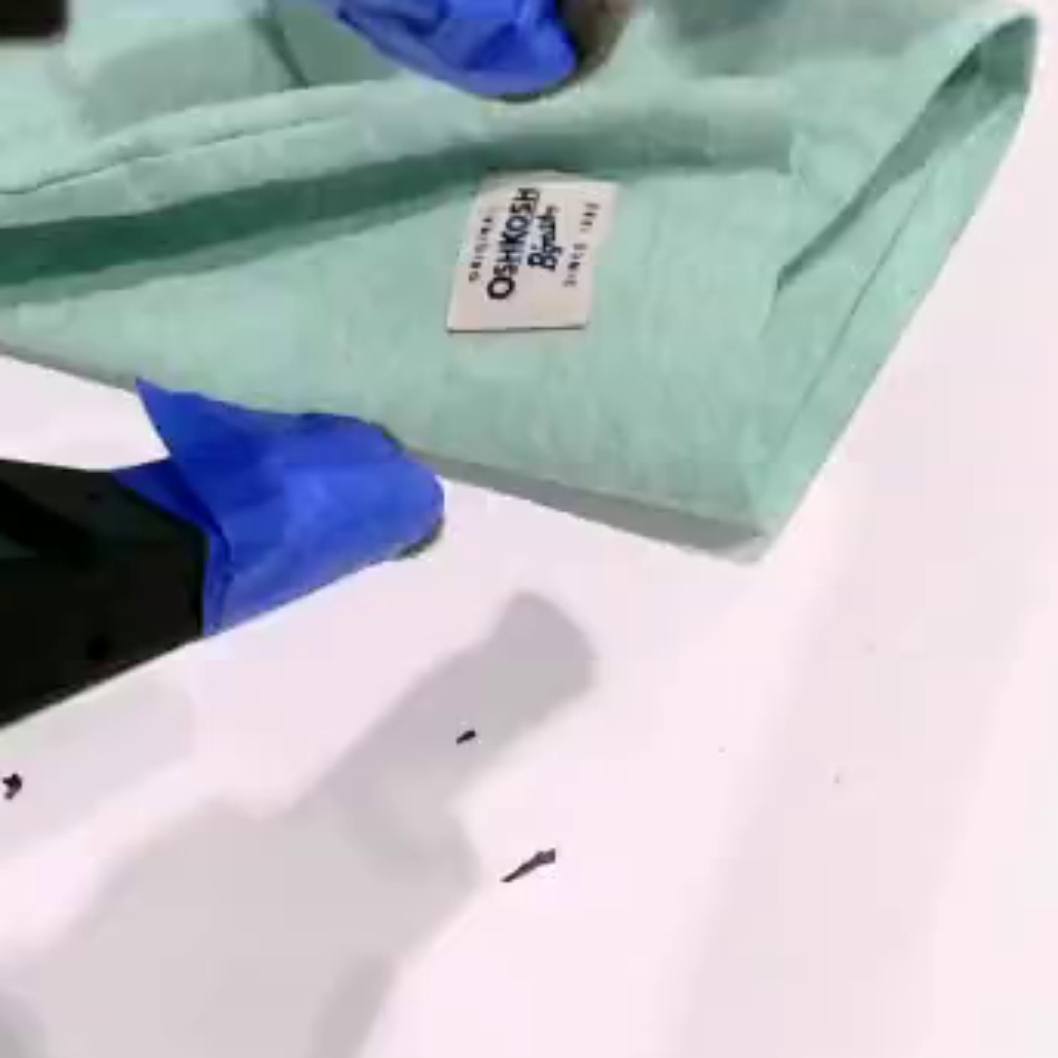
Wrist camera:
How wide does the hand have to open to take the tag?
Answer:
Around 0.018 meters.
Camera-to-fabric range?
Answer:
Around 0.165 meters.
